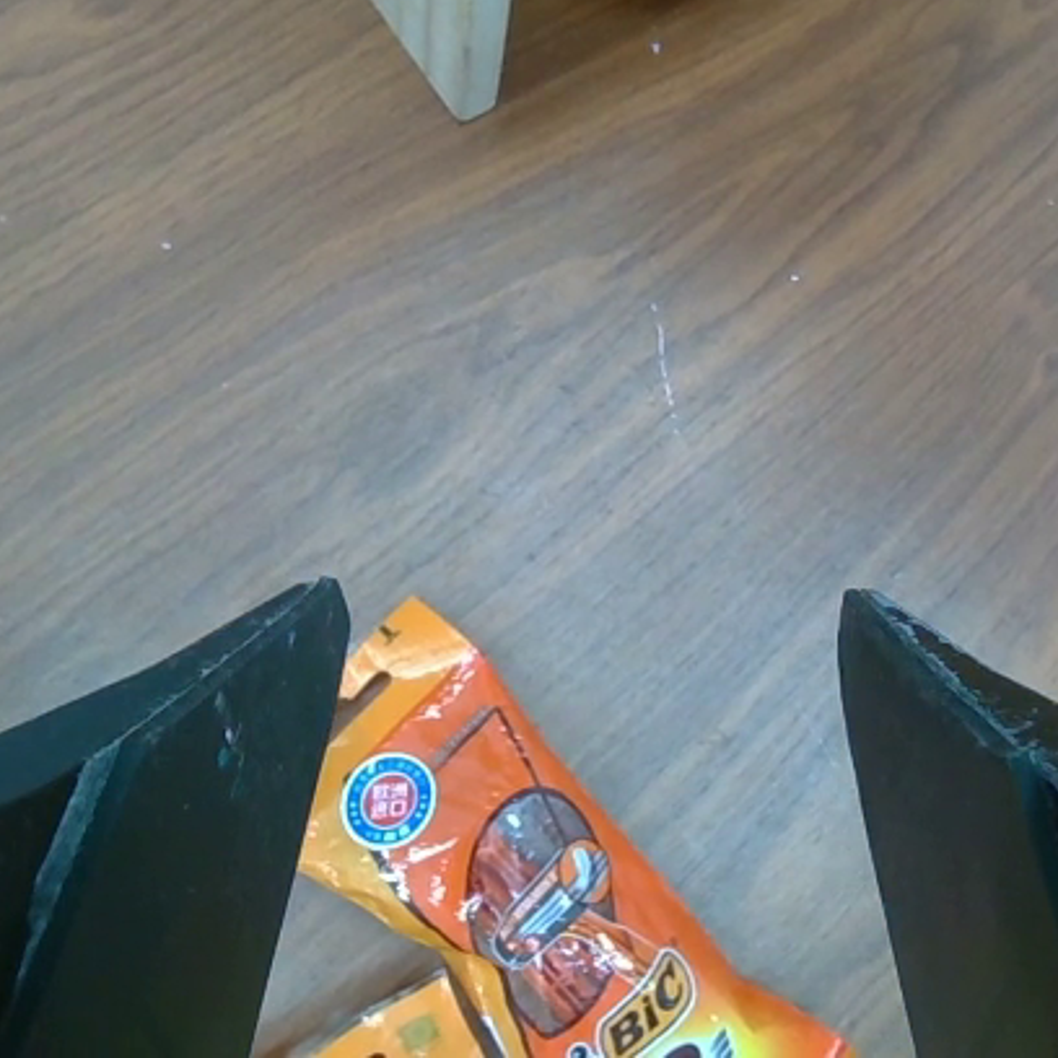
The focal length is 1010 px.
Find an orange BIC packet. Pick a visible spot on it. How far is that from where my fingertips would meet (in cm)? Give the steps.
Where the fingertips would meet: pixel (588, 611), depth: about 14.8 cm
Orange BIC packet: pixel (452, 825), depth: about 26.6 cm
Ahead = object depth - fingertip depth = 26.6 - 14.8 = 11.8 cm
Right of the fingertips: about -4.2 cm
Down from the fingertips: about 7.6 cm
Total distance = sqrt(ahead^2 + right^2 + down^2) = sqrt(11.8^2 + (-4.2)^2 + 7.6^2) = 14.7 cm
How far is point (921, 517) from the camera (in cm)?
34.2
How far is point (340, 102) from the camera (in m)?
0.333
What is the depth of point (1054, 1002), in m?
0.074
